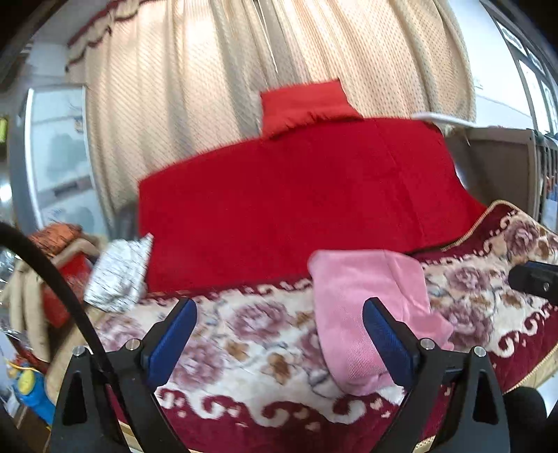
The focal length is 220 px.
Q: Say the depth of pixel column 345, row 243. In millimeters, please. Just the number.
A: 623
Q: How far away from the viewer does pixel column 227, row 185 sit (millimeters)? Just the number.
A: 747
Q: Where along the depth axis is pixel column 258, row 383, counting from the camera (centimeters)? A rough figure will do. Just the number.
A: 30
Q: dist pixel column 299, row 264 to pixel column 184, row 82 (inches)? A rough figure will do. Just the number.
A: 42
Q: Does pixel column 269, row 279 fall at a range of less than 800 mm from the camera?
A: yes
